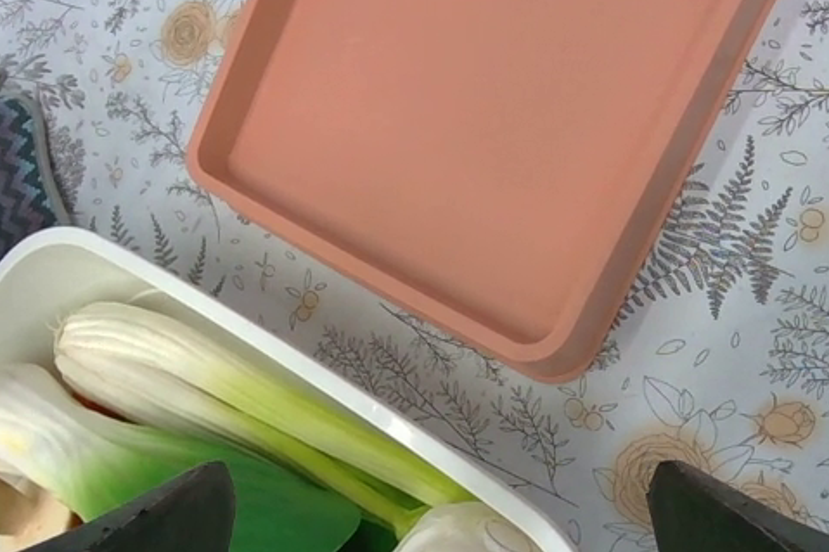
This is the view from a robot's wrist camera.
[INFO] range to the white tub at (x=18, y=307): 0.383 meters
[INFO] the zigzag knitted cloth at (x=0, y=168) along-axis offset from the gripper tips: 0.319 meters
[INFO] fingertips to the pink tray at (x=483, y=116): 0.244 meters
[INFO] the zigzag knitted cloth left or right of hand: left
